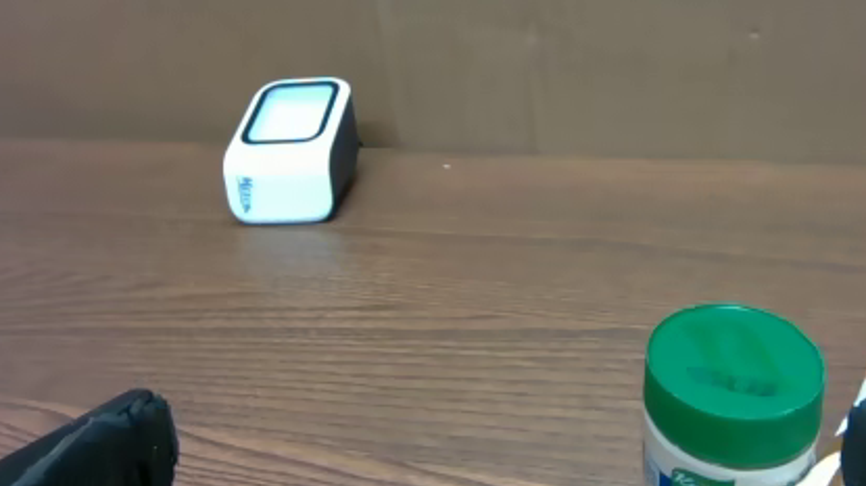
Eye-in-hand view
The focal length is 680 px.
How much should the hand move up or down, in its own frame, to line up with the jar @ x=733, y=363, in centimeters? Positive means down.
9.4

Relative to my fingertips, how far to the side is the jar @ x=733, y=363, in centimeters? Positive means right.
7.7

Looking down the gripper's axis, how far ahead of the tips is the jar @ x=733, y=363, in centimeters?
12.8

